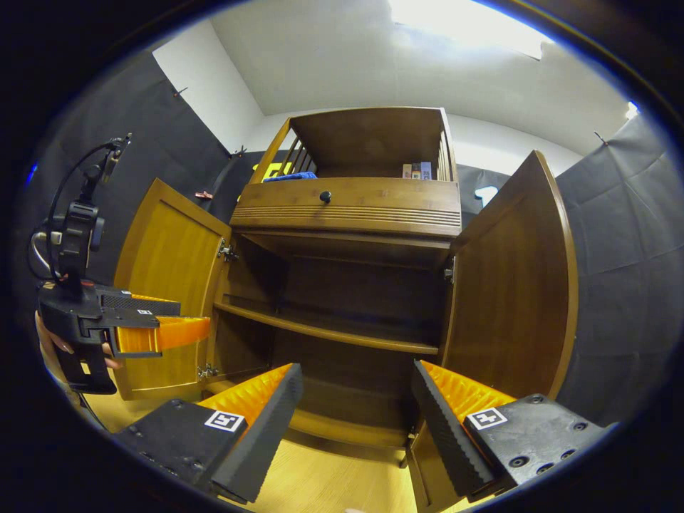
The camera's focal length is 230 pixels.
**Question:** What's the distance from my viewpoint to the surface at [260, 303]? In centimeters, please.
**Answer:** Looks like 72.8 cm.

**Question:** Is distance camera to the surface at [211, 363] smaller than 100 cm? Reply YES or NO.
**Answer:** YES

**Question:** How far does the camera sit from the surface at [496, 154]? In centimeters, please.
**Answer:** It's 138.8 cm away.

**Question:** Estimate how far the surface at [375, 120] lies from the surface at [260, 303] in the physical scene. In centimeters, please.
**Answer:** About 84.2 cm apart.

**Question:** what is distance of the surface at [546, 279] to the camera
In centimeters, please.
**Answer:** Around 11.5 cm.

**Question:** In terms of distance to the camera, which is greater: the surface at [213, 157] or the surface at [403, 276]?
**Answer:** My answer is the surface at [213, 157].

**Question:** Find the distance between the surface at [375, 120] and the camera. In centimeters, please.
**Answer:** Roughly 69.2 cm.

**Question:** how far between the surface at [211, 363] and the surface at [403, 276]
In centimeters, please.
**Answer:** The distance is about 69.0 cm.

